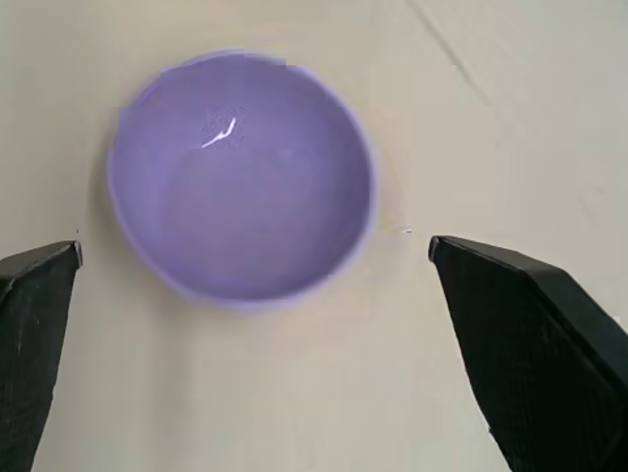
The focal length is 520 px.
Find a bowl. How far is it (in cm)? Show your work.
Position in the image: (242, 179)
Opposite edges: (149, 84), (331, 273)
Apparent span = √((331 − 149)² + (273 − 84)²) = 262 px
True span ≈ 12.9 cm
Depth = focal length × true span / apparent span = 520 × 12.9 / 262 = 25.6 cm
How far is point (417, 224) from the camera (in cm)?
29.2
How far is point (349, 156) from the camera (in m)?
0.27
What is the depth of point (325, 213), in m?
0.27
